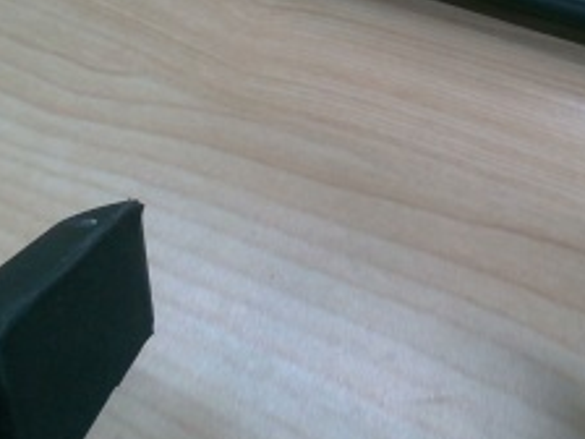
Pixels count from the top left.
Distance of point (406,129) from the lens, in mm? About 151 mm from the camera.
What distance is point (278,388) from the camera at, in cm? Maybe 11.5 cm.
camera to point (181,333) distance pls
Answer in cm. 12.3 cm or so.
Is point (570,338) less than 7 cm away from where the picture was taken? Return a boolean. false
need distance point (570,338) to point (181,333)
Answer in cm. Approximately 8.1 cm.
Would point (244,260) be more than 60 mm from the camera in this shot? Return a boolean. true
